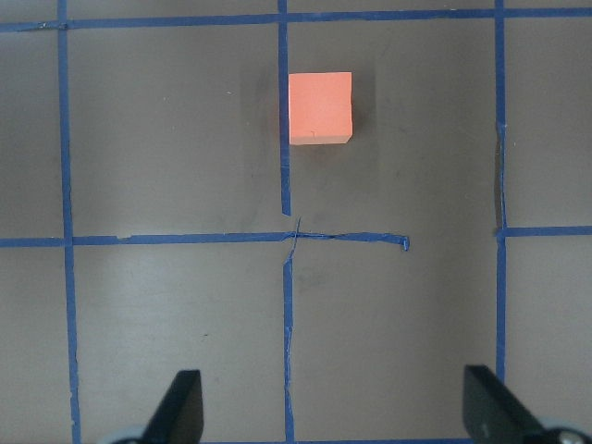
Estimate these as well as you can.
the point at (284, 111) vs the point at (200, 407) farther = The point at (284, 111)
the point at (429, 21) depth = 47 cm
the point at (497, 171) camera range = 47 cm
the point at (502, 119) distance to camera = 47 cm
the point at (497, 171) ↔ the point at (429, 21) distance = 18 cm
estimated depth of the point at (347, 33) = 47 cm
depth reading for the point at (228, 224) = 48 cm
the point at (284, 111) → the point at (347, 33) length = 11 cm
